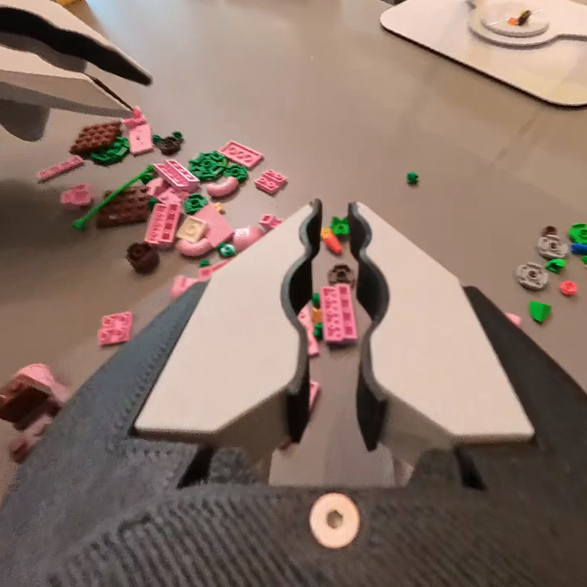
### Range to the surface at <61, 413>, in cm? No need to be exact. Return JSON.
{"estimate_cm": 7}

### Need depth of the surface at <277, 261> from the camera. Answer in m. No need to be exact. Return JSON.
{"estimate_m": 0.10}

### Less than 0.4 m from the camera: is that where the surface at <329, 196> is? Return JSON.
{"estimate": true}

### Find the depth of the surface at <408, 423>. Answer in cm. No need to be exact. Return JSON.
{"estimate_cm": 7}

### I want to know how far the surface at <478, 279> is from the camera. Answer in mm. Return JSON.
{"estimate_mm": 221}

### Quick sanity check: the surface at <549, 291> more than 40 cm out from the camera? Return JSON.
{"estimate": false}

